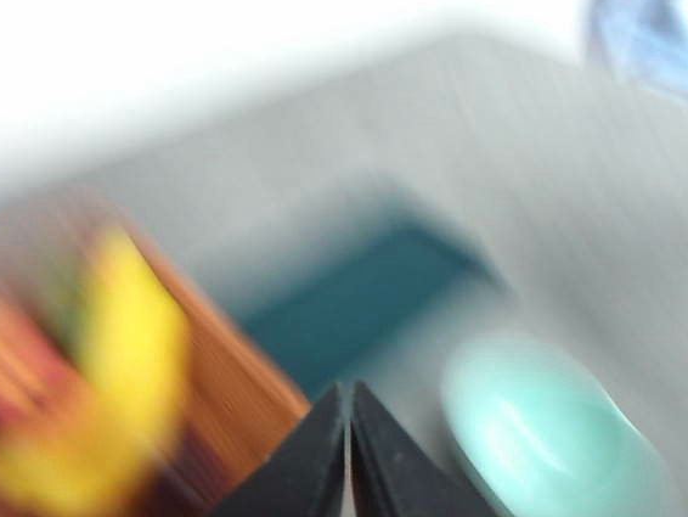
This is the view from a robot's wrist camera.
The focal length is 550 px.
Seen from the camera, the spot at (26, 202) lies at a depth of 60.7 centimetres.
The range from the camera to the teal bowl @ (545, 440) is 42.5 centimetres.
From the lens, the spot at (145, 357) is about 40.7 centimetres away.
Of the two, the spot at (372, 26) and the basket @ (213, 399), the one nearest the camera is the basket @ (213, 399).
